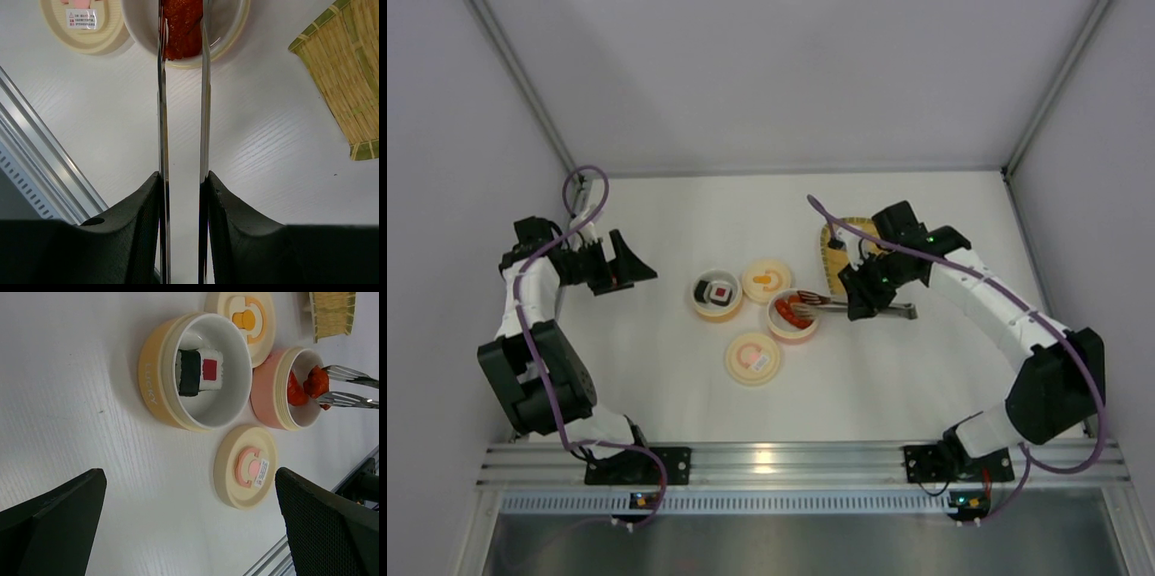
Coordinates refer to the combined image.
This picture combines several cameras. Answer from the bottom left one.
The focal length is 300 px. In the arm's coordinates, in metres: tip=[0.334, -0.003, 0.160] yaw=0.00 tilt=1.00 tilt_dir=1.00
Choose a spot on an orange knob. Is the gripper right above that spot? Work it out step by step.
Orange knob: pixel (246, 312)
Where the gripper would land: (84, 449)
Error right in the image ≈ 0.195 m
Error up in the image ≈ 0.151 m
Image right, in the arm's axes = (cos(yaw), sin(yaw)) = (cos(0.00), sin(0.00)) = (1.000, 0.000)
Image up, in the arm's axes = (-sin(yaw), cos(yaw)) = (0.000, 1.000)
Move = error right × image right + error up × image up = 0.195 × (1.000, 0.000) + 0.151 × (0.000, 1.000) = (0.195, 0.151) m
New position = tip + move = (0.334, -0.003) + (0.195, 0.151) = (0.529, 0.148) m
Distance to move = √(0.195² + 0.151²) = 0.247 m
Lined up (within 0.02 m)? 0.247 ≥ 0.02, so no
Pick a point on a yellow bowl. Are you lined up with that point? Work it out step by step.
Yellow bowl: pixel (155, 373)
Where the gripper would land: (84, 449)
Error right in the image ≈ 0.053 m
Error up in the image ≈ 0.066 m
Image right, in the arm's axes = (cos(yaw), sin(yaw)) = (cos(0.00), sin(0.00)) = (1.000, 0.000)
Image up, in the arm's axes = (-sin(yaw), cos(yaw)) = (0.000, 1.000)
Move = error right × image right + error up × image up = 0.053 × (1.000, 0.000) + 0.066 × (0.000, 1.000) = (0.053, 0.066) m
New position = tip + move = (0.334, -0.003) + (0.053, 0.066) = (0.387, 0.063) m
Distance to move = √(0.053² + 0.066²) = 0.085 m
Lined up (within 0.02 m)? 0.085 ≥ 0.02, so no
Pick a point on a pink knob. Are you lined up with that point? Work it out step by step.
Pink knob: pixel (253, 468)
Where the gripper would land: (84, 449)
Error right in the image ≈ 0.226 m
Error up in the image ≈ -0.044 m
Image right, in the arm's axes = (cos(yaw), sin(yaw)) = (cos(0.00), sin(0.00)) = (1.000, 0.000)
Image up, in the arm's axes = (-sin(yaw), cos(yaw)) = (0.000, 1.000)
Move = error right × image right + error up × image up = 0.226 × (1.000, 0.000) + (-0.044) × (0.000, 1.000) = (0.226, -0.044) m
New position = tip + move = (0.334, -0.003) + (0.226, -0.044) = (0.560, -0.047) m
Distance to move = √(0.226² + (-0.044)²) = 0.230 m
Lined up (within 0.02 m)? 0.230 ≥ 0.02, so no
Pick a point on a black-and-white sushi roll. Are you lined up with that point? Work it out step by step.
Black-and-white sushi roll: pixel (201, 371)
Where the gripper would land: (84, 449)
Error right in the image ≈ 0.106 m
Error up in the image ≈ 0.071 m
Image right, in the arm's axes = (cos(yaw), sin(yaw)) = (cos(0.00), sin(0.00)) = (1.000, 0.000)
Image up, in the arm's axes = (-sin(yaw), cos(yaw)) = (0.000, 1.000)
Move = error right × image right + error up × image up = 0.106 × (1.000, 0.000) + 0.071 × (0.000, 1.000) = (0.106, 0.071) m
New position = tip + move = (0.334, -0.003) + (0.106, 0.071) = (0.440, 0.068) m
Distance to move = √(0.106² + 0.071²) = 0.128 m
Lined up (within 0.02 m)? 0.128 ≥ 0.02, so no
